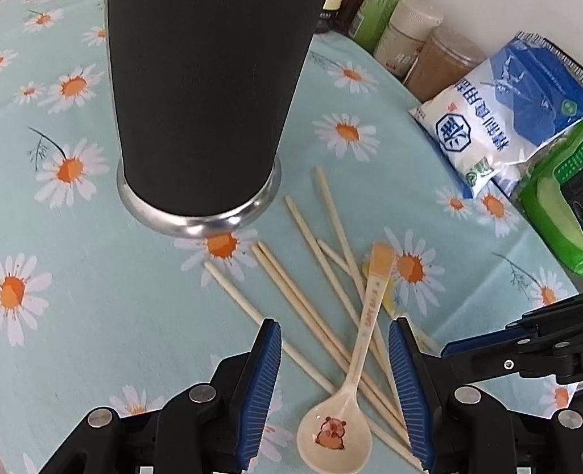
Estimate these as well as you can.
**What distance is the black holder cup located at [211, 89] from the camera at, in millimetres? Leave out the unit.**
136

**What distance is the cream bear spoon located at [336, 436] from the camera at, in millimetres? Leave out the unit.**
175

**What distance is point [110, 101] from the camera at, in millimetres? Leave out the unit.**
264

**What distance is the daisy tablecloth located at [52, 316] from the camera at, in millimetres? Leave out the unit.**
174

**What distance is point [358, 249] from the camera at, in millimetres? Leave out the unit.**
244

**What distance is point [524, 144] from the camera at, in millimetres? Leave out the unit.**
281

